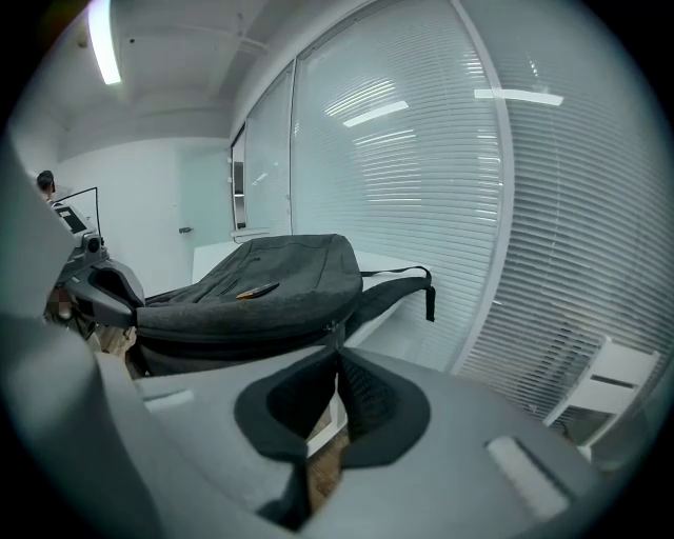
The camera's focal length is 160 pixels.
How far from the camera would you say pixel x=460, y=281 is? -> I'd estimate 17.7 inches.
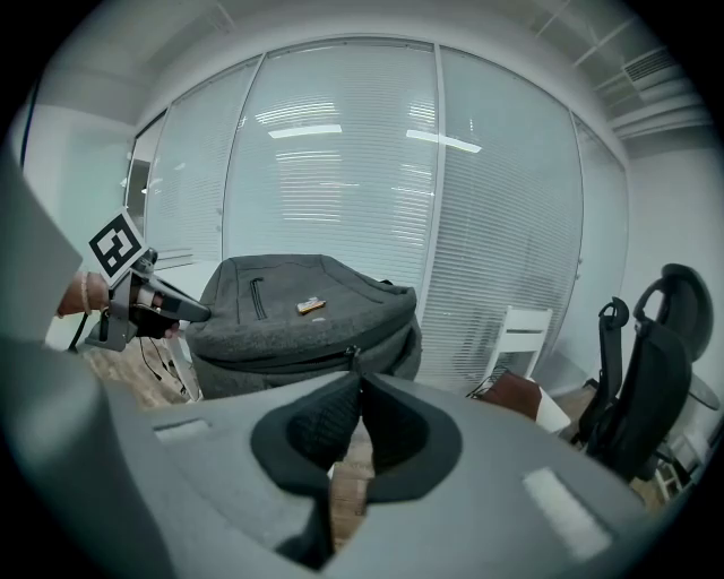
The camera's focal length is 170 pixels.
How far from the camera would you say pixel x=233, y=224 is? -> I'd estimate 30.2 inches.
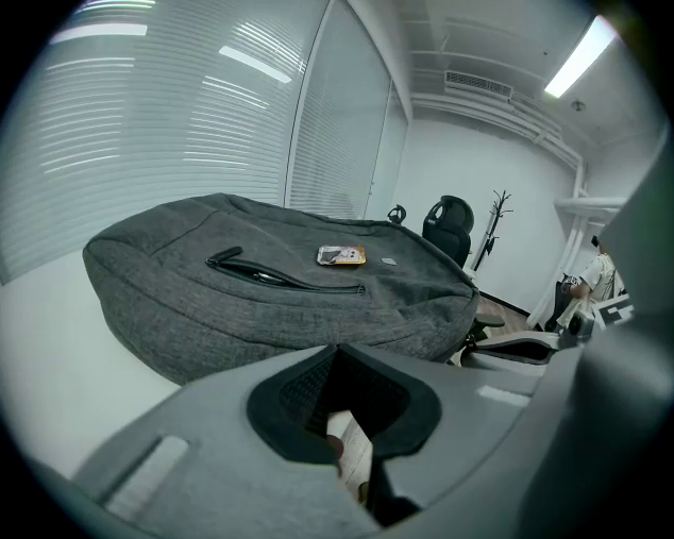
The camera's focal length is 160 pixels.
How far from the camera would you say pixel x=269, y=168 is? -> I'd estimate 22.8 inches.
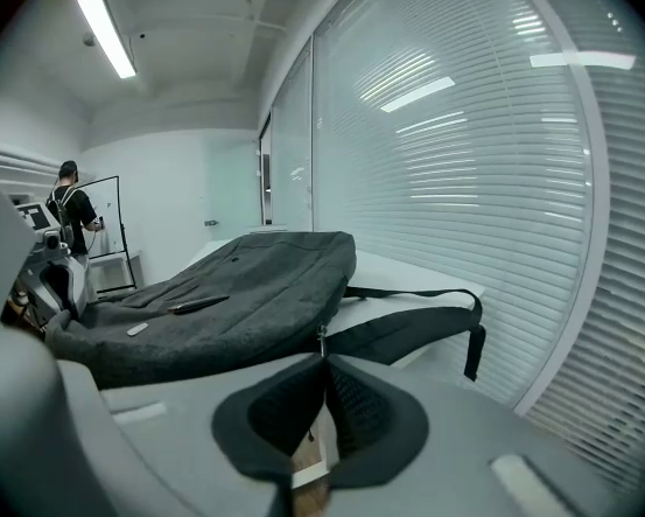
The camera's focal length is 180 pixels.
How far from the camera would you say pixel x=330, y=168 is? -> I'd estimate 33.0 inches.
